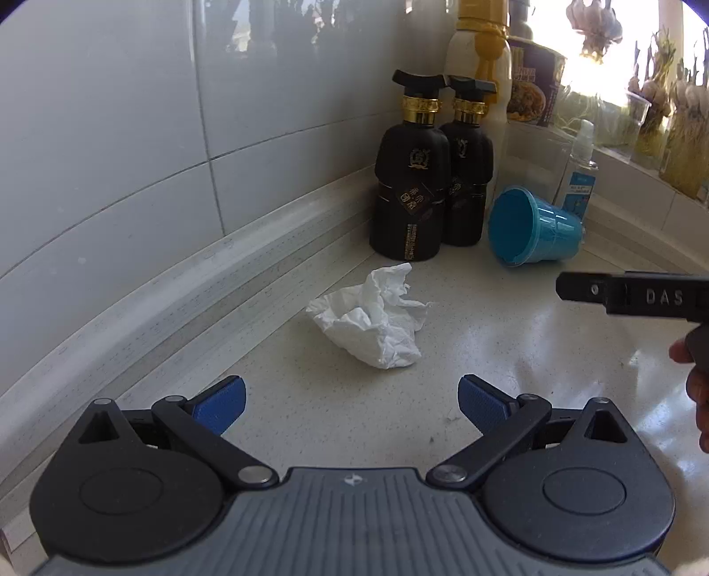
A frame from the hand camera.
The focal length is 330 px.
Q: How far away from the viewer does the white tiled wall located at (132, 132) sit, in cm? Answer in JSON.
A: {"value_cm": 10.6}
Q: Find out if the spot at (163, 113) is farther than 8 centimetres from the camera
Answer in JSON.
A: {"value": true}
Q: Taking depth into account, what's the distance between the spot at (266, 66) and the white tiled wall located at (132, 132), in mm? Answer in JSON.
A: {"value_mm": 84}
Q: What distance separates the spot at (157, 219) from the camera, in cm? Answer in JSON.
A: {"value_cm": 13.7}
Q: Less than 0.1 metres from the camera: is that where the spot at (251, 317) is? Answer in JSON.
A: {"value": false}
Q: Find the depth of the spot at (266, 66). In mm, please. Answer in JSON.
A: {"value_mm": 144}
